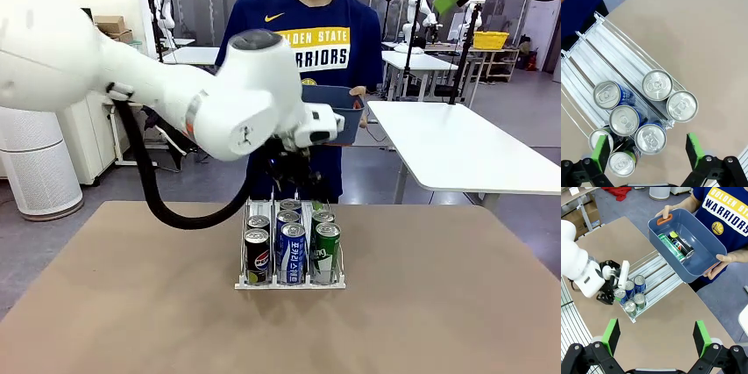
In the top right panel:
* **the can tops located at 624,119 measured width:** 0.05 m
